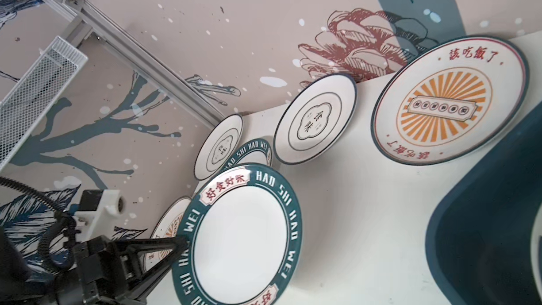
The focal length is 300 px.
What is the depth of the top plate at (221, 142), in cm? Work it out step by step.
Actual size ≈ 17.3 cm
Opposite edges: (194, 175), (241, 118)
Size in pixels = √((241 − 194)² + (175 − 118)²) = 74 px
Distance from the camera = focal length × actual size ÷ size in pixels = 300 × 17.3 ÷ 74 = 70.1 cm
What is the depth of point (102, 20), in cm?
63.4
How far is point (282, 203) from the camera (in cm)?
33.6
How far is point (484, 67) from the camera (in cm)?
35.2
